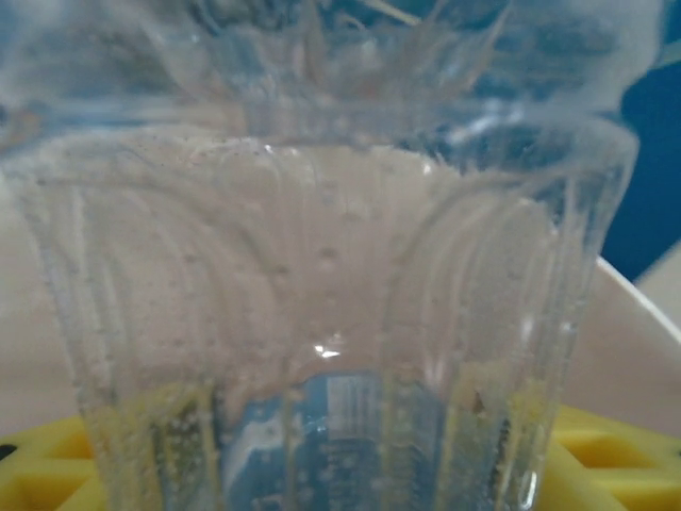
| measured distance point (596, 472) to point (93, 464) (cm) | 7.2 |
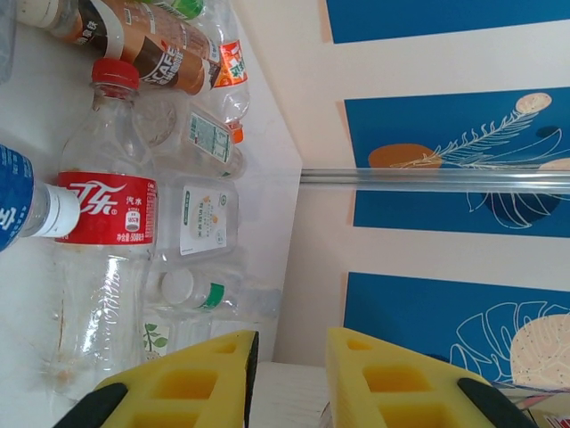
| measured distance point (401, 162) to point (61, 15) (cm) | 71.1 |
